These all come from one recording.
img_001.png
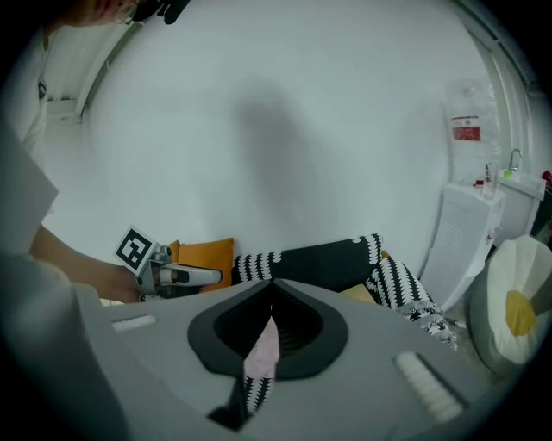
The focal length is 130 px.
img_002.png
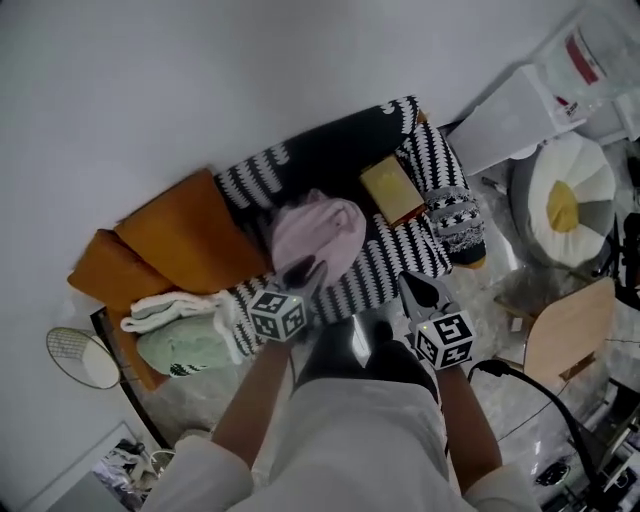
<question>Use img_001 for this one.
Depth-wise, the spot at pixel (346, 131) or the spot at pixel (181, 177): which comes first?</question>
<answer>spot at pixel (346, 131)</answer>
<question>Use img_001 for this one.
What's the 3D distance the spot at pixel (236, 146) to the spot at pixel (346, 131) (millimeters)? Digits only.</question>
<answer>517</answer>
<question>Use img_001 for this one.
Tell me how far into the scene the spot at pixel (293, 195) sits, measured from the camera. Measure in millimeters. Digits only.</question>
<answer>607</answer>
